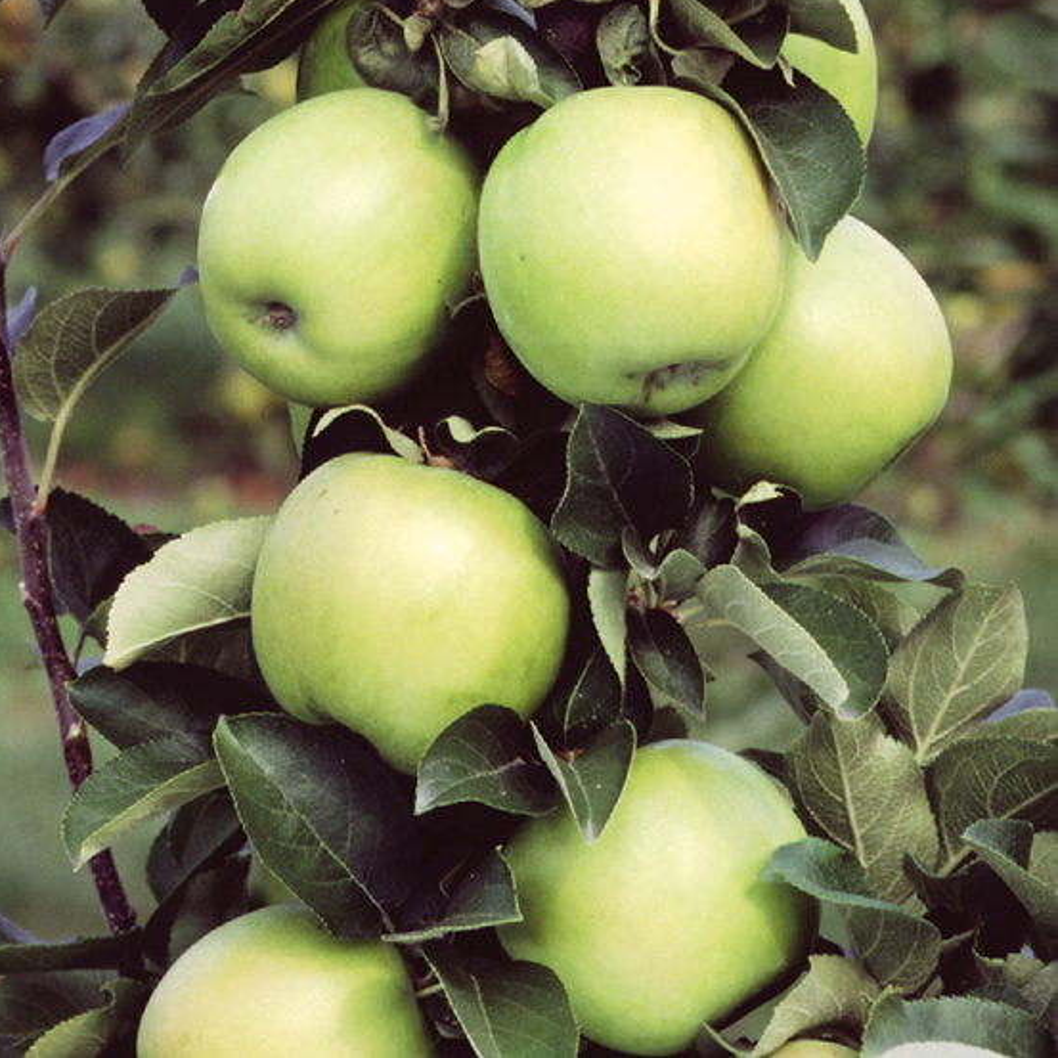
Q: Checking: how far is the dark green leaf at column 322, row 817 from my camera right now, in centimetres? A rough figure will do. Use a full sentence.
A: In this image, the depth of the dark green leaf at column 322, row 817 is roughly 55 cm.
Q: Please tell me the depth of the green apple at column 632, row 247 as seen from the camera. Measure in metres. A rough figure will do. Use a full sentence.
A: The green apple at column 632, row 247 has a depth from the camera of 0.53 m.
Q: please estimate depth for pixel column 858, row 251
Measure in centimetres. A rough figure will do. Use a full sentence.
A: Along the camera's viewing axis, pixel column 858, row 251 is 58 cm out.
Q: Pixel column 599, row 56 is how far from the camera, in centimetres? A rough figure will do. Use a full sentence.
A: Pixel column 599, row 56 lies at roughly 57 cm from the camera.
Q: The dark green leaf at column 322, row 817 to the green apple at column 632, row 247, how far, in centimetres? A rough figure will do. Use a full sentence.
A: A string stretched from the dark green leaf at column 322, row 817 to the green apple at column 632, row 247 would measure 15 cm.
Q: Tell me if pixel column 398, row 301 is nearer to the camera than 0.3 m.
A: no
